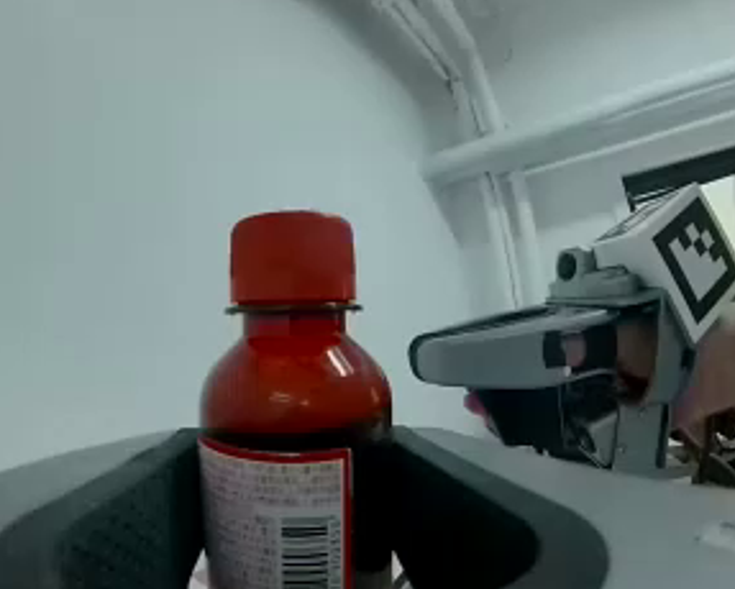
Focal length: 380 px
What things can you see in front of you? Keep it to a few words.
Bottle, gripper jaws, another handheld device, marker cube, white pipes.
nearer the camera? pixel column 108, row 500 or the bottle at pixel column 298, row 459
Pretty sure it's pixel column 108, row 500.
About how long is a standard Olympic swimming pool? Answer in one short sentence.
An Olympic swimming pool is 50 metres long.
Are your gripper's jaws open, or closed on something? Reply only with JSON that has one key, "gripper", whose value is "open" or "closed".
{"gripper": "closed"}
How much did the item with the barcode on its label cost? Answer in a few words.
Can't tell from the photo.
